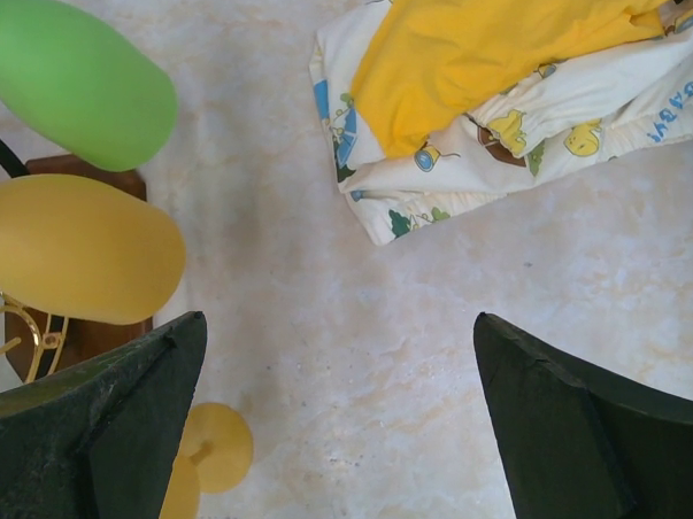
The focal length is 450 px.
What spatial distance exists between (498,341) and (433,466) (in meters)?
0.282

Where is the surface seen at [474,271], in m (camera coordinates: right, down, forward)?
(0.107, 0.010, 0.378)

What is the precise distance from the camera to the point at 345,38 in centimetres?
37.4

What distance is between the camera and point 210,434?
1.268 feet

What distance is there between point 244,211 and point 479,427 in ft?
0.895

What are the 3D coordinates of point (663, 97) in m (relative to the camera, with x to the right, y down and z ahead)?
(0.253, -0.130, 0.352)

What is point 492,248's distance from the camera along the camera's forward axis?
378 mm

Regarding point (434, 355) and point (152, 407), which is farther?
point (434, 355)

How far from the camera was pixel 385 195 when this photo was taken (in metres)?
0.366

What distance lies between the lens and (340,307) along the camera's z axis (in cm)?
38.7

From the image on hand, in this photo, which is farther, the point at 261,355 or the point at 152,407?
the point at 261,355

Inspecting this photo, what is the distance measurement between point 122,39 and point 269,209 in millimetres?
171

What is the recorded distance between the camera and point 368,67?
35.1 cm

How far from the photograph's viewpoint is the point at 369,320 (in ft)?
1.259

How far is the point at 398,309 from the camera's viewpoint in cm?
38.2

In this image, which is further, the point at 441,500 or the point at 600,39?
the point at 441,500

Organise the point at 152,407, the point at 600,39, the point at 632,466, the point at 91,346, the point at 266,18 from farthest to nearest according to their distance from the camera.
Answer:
the point at 266,18, the point at 91,346, the point at 600,39, the point at 152,407, the point at 632,466

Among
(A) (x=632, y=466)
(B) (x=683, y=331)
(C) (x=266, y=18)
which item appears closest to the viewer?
(A) (x=632, y=466)

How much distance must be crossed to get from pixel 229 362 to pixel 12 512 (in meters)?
0.336

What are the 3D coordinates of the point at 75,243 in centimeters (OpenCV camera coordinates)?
(-13.3, -0.8, 22.0)

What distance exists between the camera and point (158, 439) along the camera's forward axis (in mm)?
112

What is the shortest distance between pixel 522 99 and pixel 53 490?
1.193ft

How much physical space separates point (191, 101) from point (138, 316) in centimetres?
23.5
